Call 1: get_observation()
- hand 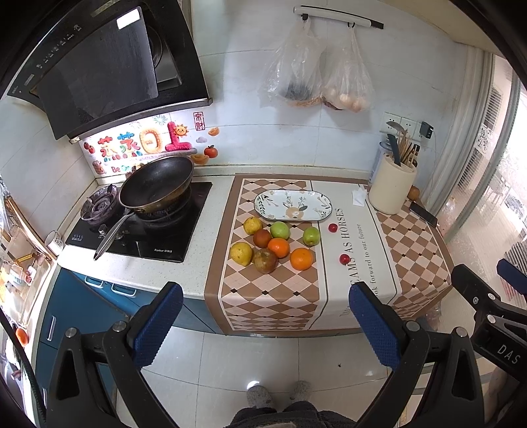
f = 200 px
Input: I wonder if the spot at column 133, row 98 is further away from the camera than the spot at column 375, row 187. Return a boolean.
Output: false
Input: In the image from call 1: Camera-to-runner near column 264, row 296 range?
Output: 48.9 centimetres
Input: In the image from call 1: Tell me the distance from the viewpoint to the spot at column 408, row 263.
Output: 53.9 centimetres
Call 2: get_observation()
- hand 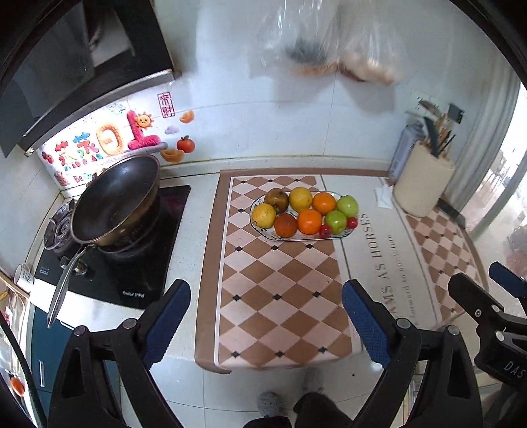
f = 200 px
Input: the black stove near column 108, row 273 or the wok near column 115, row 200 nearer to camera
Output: the black stove
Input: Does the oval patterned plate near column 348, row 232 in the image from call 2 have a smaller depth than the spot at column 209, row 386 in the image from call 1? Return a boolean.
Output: true
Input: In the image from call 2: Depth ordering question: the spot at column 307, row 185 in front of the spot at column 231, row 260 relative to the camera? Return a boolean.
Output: false
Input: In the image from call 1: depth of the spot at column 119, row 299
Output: 63.9 centimetres
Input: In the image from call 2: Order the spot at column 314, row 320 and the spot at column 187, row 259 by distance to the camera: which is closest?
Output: the spot at column 314, row 320
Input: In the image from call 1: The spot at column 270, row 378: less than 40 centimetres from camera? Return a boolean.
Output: false
